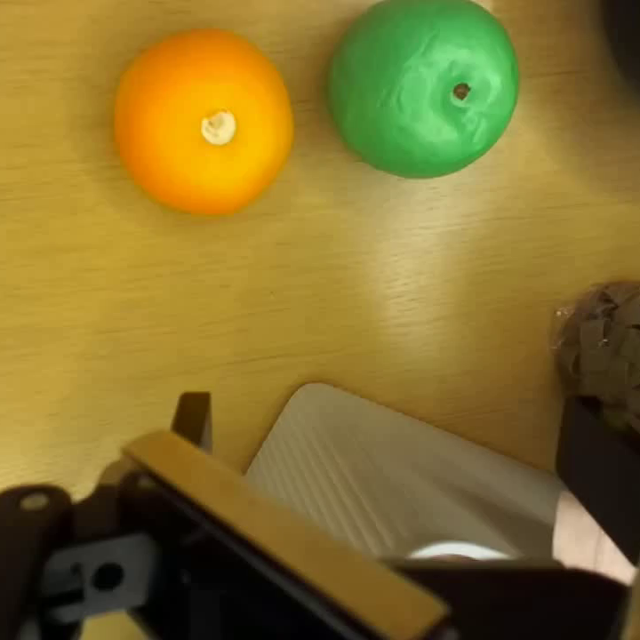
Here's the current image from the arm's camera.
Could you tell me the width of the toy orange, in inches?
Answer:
2.9
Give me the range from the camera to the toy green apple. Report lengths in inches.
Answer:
10.1
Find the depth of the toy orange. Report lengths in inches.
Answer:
10.3
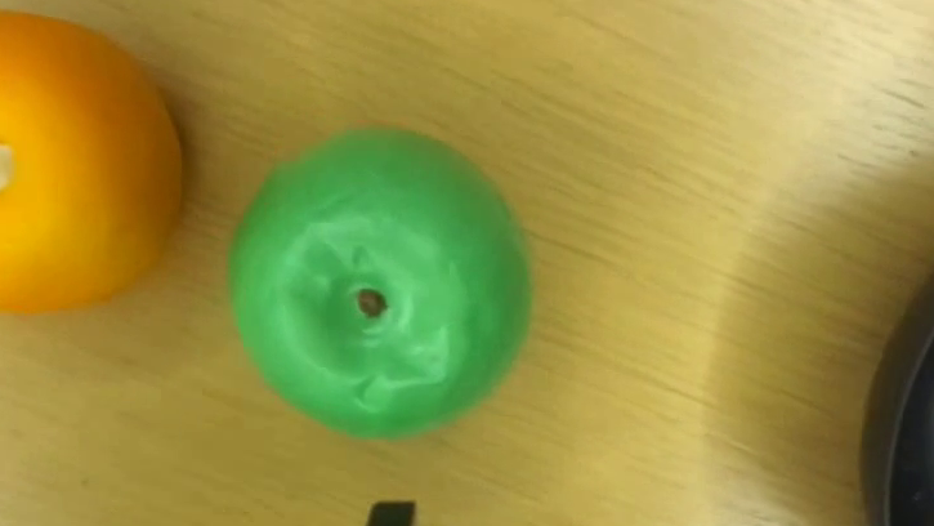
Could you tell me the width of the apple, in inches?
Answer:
2.9
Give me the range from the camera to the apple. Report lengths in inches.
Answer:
8.5
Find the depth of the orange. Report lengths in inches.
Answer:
8.9
